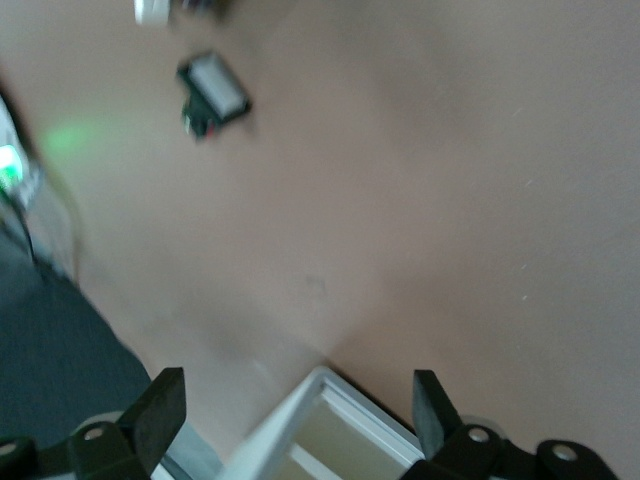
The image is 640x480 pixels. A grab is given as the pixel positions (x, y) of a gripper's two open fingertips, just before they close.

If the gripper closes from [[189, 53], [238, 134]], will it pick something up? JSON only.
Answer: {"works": true}

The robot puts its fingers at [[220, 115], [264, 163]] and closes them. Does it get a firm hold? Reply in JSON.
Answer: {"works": false, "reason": "finger_hits_object"}

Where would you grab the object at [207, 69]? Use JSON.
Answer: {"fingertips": [[186, 48], [226, 141]]}

